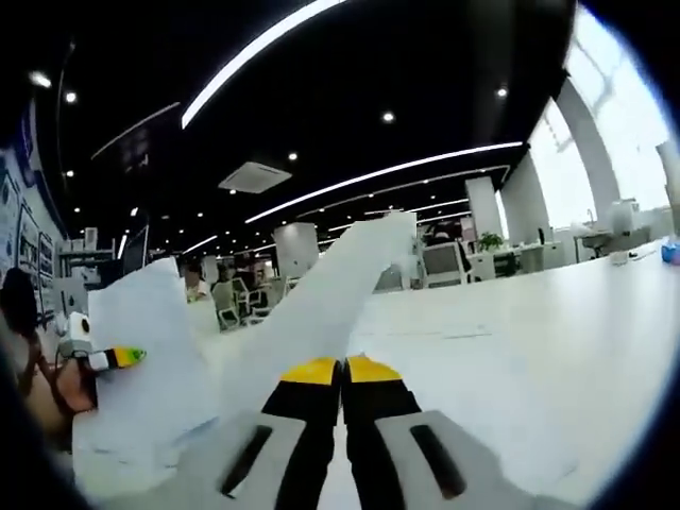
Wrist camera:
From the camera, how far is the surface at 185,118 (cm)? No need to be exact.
It's 151 cm away.

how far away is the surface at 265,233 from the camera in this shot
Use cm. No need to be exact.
The surface at 265,233 sits about 534 cm away.

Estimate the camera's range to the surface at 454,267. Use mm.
The camera is 2084 mm from the surface at 454,267.

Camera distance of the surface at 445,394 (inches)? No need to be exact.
I'd estimate 8 in.

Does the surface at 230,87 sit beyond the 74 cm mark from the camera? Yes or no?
Yes.

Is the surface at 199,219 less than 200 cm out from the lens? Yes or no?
No.

